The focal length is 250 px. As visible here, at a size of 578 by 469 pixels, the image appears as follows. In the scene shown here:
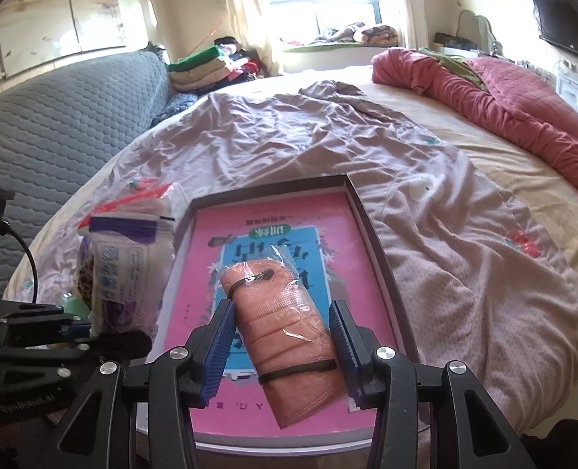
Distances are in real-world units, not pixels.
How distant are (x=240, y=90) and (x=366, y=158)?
119.0 centimetres

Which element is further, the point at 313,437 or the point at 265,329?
the point at 313,437

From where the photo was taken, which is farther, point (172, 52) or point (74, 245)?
point (172, 52)

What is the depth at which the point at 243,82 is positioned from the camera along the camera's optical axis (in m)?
1.667

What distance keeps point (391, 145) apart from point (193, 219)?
38.0cm

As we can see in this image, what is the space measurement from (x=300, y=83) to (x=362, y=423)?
1.351 m

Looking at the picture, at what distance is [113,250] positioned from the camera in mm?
96

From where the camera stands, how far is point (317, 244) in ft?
0.906

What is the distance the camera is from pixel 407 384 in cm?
6.0

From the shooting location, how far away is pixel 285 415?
0.084 m

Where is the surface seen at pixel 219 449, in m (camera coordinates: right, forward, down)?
(-0.046, 0.116, 0.145)

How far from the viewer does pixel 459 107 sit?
582 mm

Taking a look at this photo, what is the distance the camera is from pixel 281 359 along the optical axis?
9.9cm

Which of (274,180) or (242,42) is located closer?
(274,180)

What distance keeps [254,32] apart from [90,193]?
2402mm

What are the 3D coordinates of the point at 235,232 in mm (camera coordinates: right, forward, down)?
(-68, 314, -3)

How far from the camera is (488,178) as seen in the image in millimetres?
319
